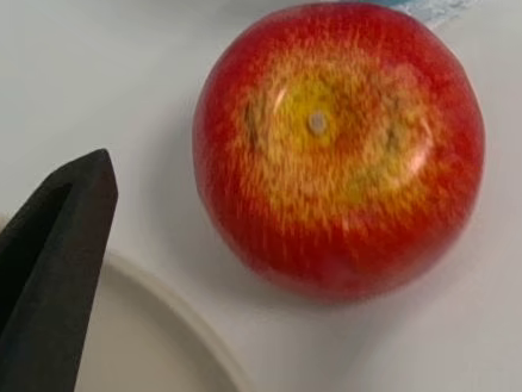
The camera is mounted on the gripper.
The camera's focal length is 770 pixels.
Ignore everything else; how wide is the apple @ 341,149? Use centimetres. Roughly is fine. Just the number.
7
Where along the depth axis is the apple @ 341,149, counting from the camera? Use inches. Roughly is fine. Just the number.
7
